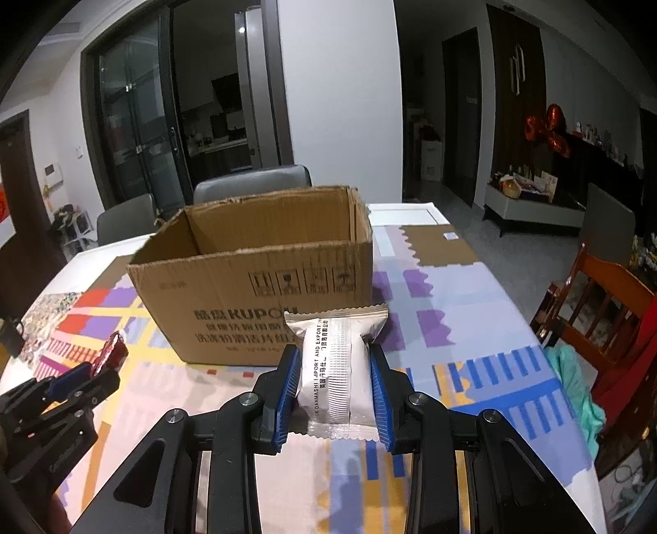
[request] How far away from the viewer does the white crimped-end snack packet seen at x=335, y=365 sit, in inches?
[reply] About 3.8 in.
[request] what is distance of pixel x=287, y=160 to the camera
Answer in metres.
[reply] About 1.245 m.
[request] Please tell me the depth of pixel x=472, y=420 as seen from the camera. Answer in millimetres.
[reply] About 62 mm.
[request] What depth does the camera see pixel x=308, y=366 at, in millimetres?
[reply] About 98 mm.
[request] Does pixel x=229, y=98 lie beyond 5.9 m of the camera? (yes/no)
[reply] No.
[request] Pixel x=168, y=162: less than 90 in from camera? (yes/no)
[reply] Yes.
